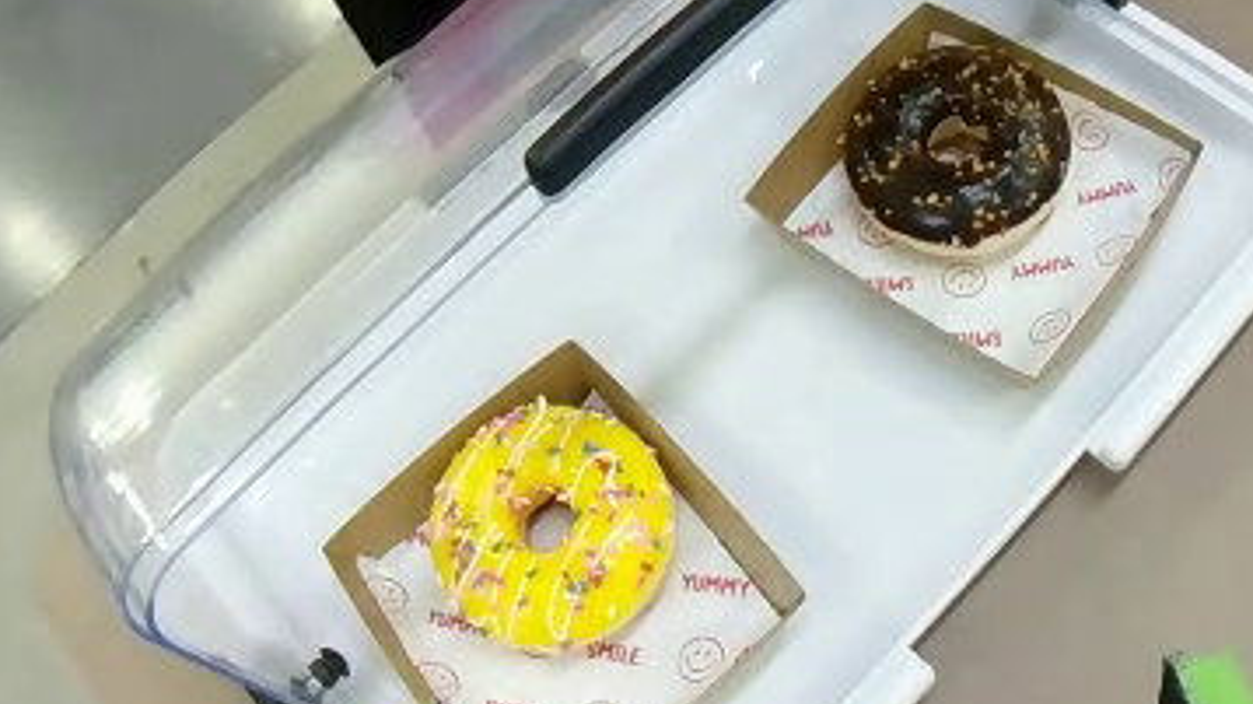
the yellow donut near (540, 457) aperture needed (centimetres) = 9
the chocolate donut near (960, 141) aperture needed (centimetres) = 9
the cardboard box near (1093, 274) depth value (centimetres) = 51
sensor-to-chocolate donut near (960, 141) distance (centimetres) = 52
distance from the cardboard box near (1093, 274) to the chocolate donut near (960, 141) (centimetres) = 8
